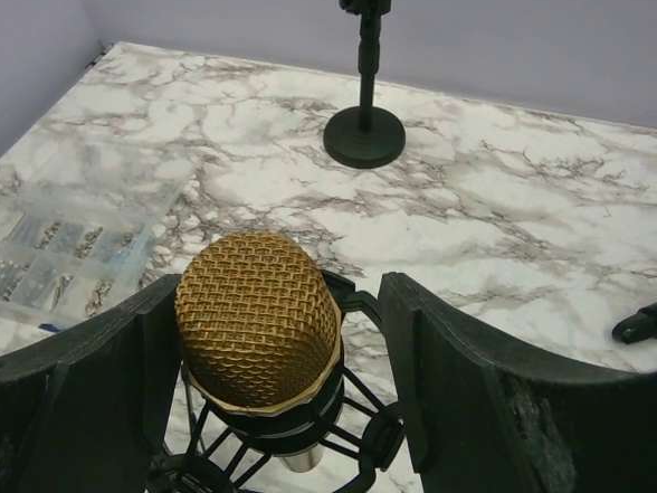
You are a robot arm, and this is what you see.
Prompt: Is the separation between the gold microphone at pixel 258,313 and the tool tip below 22 millimeters? True or false?
Response: false

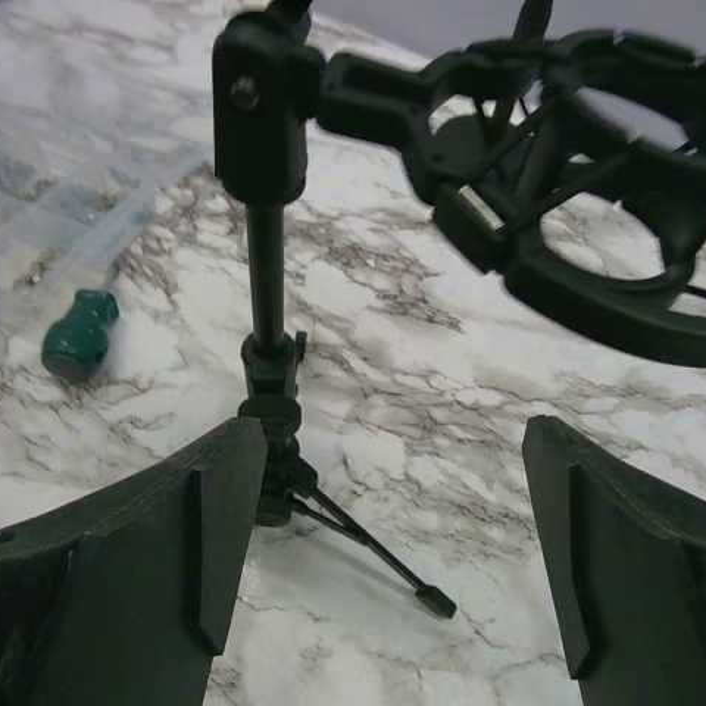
Prompt: Is the separation between the clip stand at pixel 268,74 and the tool tip below 45 millimeters? True or false?
Response: false

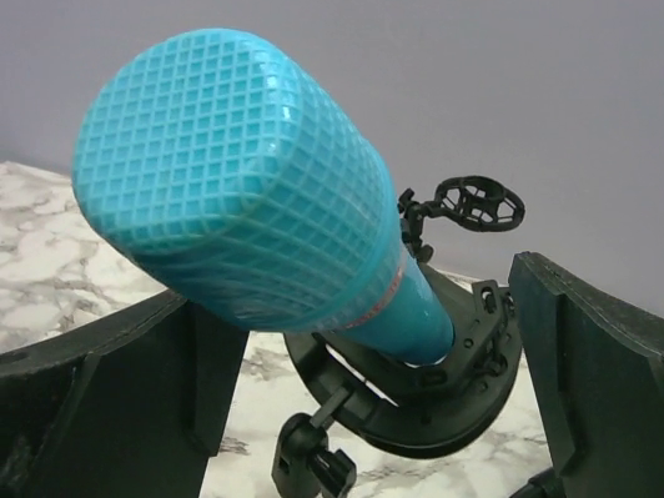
Prompt: Is the separation between the shock-mount stand at pixel 428,411 and the tool tip below 100 millimeters? True or false?
Response: true

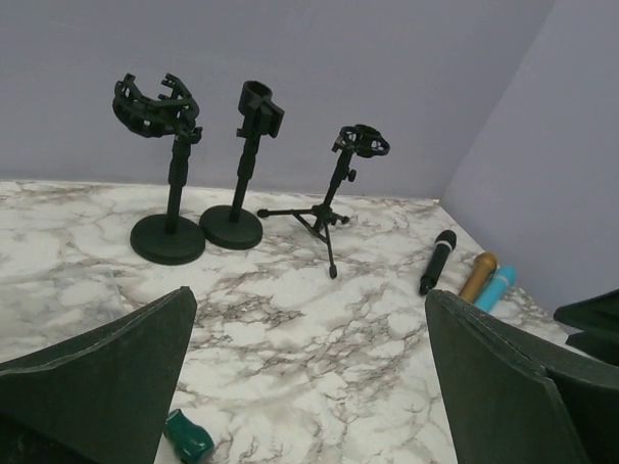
Prompt: Is the separation between the green handle and the tool tip below 450 millimeters? True or false?
Response: true

